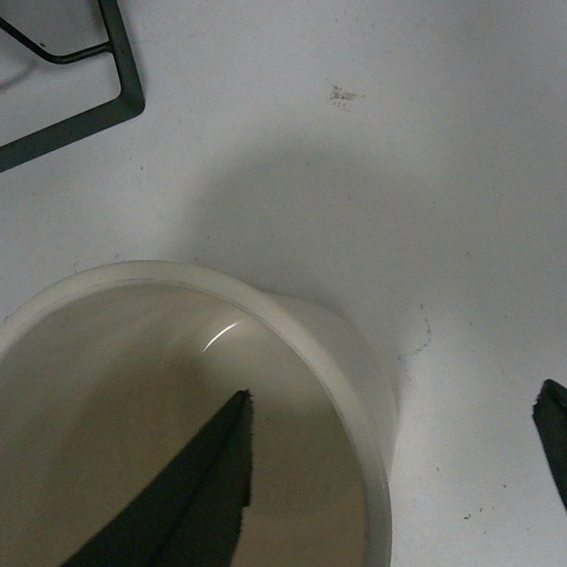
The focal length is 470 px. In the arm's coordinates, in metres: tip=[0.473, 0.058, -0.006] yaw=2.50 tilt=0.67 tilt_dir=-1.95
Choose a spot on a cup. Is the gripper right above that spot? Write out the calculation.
Cup: pixel (321, 356)
Spot straight below the gripper: (371, 394)
Gap right in the picture ~ -0.007 m
Gap up in the picture ~ 0.008 m
Picture right, in the arm's axes = (cos(yaw), sin(yaw)) = (cos(2.50), sin(2.50)) = (-0.801, 0.598)
Picture up, in the arm's axes = (-sin(yaw), cos(yaw)) = (-0.598, -0.801)
Move = gap right * picture right + gap up * picture up = -0.007 * (-0.801, 0.598) + 0.008 * (-0.598, -0.801) = (0.001, -0.011) m
Target = tip + move = (0.473, 0.058) + (0.001, -0.011) = (0.474, 0.047) m
Distance to move = sqrt(0.001**2 + (-0.011)**2) = 0.011 m
Lined up (within 0.02 m)? 0.011 < 0.02, so yes
